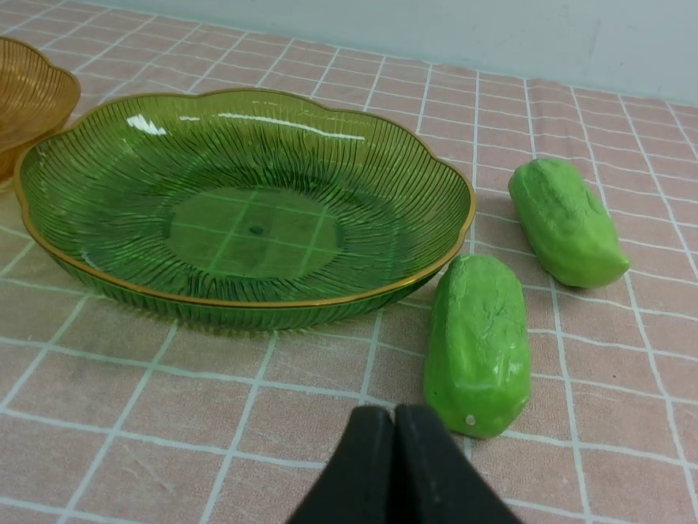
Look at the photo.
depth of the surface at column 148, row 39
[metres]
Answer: 0.697m
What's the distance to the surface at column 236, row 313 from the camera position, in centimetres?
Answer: 31.5cm
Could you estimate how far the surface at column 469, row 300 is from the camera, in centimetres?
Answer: 32.4cm
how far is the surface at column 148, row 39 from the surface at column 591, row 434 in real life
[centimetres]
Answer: 56.2cm
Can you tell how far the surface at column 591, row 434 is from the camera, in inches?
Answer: 12.7in
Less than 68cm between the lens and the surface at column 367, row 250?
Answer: yes
